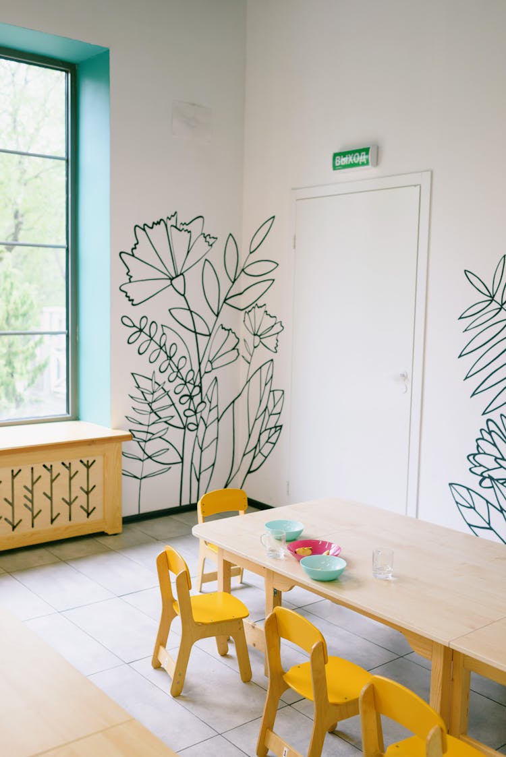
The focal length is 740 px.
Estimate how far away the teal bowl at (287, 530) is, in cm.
315.0
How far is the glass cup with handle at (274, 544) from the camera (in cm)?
293.9
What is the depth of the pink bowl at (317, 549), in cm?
296.5
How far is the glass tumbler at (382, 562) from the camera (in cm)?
269.5
